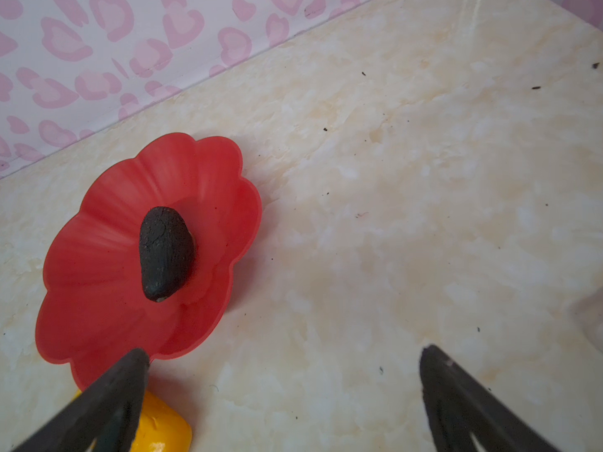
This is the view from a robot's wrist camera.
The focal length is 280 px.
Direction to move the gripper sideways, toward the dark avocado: left.
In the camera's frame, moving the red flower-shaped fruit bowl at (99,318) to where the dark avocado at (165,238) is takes 2.9 inches to the right, 3.1 inches up and 0.6 inches back.
